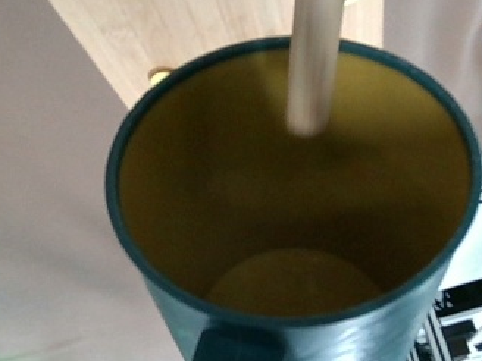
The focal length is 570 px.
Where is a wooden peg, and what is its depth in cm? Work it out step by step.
Position in the image: (321, 0)
Edges: (295, 15), (342, 18)
Size in pixels = sqrt((342 - 295)**2 + (18 - 15)**2) = 47 px
True size ~ 1.1 cm
Depth = focal length * true size / size in pixels = 570 * 1.1 / 47 = 13.3 cm
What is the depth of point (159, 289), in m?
0.12
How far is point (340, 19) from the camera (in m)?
0.13
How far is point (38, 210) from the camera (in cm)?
67.2
